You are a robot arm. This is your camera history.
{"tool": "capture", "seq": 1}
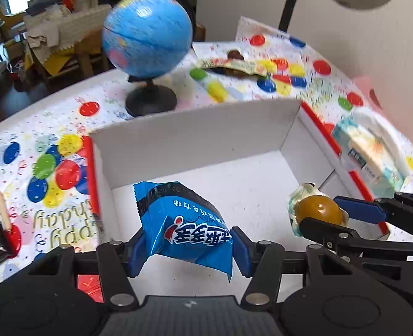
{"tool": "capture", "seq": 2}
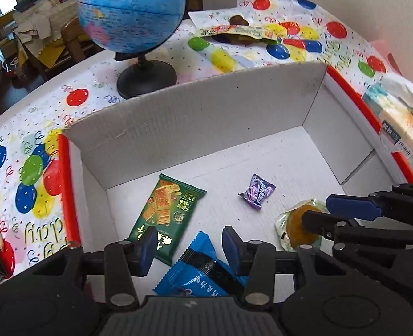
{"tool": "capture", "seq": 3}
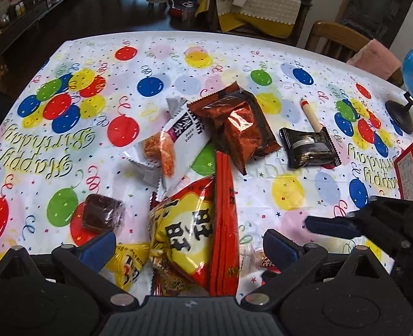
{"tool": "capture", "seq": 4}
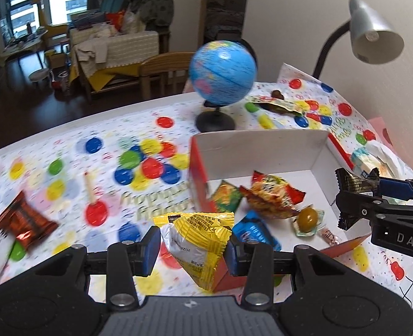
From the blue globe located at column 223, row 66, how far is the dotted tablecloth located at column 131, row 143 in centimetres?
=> Approx. 25.1 centimetres
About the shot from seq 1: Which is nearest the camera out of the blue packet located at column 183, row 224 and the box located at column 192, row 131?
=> The blue packet
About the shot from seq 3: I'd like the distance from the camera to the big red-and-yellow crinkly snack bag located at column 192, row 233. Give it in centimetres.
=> Approx. 14.3 centimetres
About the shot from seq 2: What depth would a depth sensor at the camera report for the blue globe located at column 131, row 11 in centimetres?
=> Approx. 19.0 centimetres
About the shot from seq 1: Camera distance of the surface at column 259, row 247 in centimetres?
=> Approx. 10.5 centimetres
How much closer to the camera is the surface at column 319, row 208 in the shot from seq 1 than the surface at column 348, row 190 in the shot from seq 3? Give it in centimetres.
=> 8.6 centimetres
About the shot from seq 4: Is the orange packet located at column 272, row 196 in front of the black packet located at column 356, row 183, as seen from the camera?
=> No
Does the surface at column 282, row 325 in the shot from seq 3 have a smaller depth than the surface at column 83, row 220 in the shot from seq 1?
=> Yes
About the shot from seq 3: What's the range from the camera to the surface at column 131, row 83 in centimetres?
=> Approx. 30.8 centimetres
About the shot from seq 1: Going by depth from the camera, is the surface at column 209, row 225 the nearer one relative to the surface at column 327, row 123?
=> Yes
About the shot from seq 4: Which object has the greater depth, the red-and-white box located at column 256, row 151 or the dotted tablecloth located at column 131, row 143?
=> The dotted tablecloth
